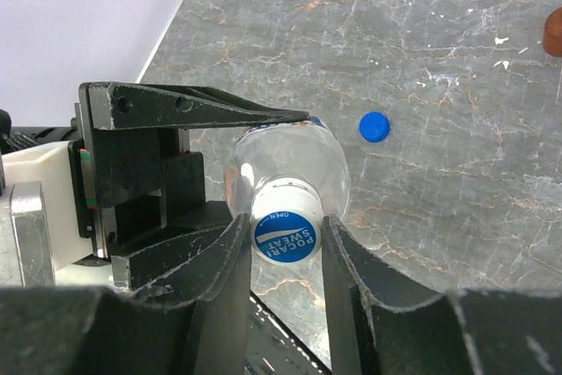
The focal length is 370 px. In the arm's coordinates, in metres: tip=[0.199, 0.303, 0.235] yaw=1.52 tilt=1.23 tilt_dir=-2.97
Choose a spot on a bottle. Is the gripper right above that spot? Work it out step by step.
Bottle: at (287, 183)
Where the gripper would land: (288, 221)
Error right in the picture ≈ -0.002 m
Error up in the picture ≈ 0.018 m
Picture right, in the arm's axes = (cos(yaw), sin(yaw)) = (cos(1.52), sin(1.52)) = (0.051, 0.999)
Picture up, in the arm's axes = (-sin(yaw), cos(yaw)) = (-0.999, 0.051)
Move = error right × picture right + error up × picture up = -0.002 × (0.051, 0.999) + 0.018 × (-0.999, 0.051) = (-0.018, -0.001) m
Goal = tip + move = (0.199, 0.303) + (-0.018, -0.001) = (0.181, 0.302) m
Length of the move = √((-0.018)² + (-0.001)²) = 0.018 m
Lined up (within 0.02 m)? 0.018 < 0.02, so yes
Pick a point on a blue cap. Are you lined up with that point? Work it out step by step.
Blue cap: at (374, 126)
Where the gripper would land: (288, 221)
Error right in the picture ≈ -0.029 m, ignoring height (the point only appears right of the landing spot because of the viewpoint)
Error up in the picture ≈ 0.131 m
Picture right, in the arm's axes = (cos(yaw), sin(yaw)) = (cos(1.52), sin(1.52)) = (0.051, 0.999)
Picture up, in the arm's axes = (-sin(yaw), cos(yaw)) = (-0.999, 0.051)
Move = error right × picture right + error up × picture up = -0.029 × (0.051, 0.999) + 0.131 × (-0.999, 0.051) = (-0.132, -0.022) m
Goal = tip + move = (0.199, 0.303) + (-0.132, -0.022) = (0.067, 0.281) m
Length of the move = √((-0.132)² + (-0.022)²) = 0.134 m
Lined up (within 0.02 m)? 0.134 ≥ 0.02, so no
